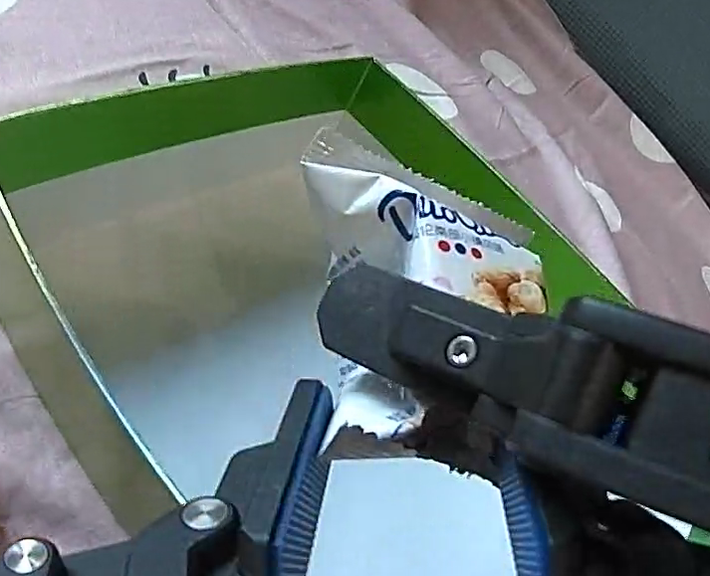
how far away is pixel (24, 252) from the camera in this shot
Answer:
Pixel (24, 252) sits about 5.7in away.
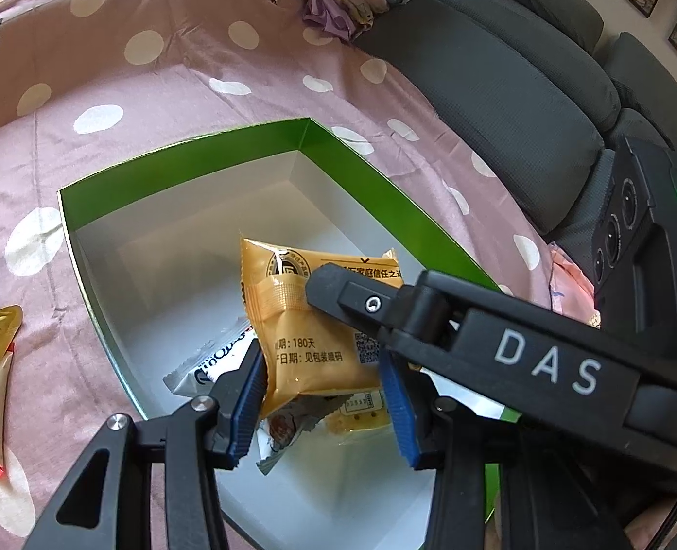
how far away is pixel (408, 135) from the camera in this shot
Answer:
Pixel (408, 135) sits about 20.0in away.
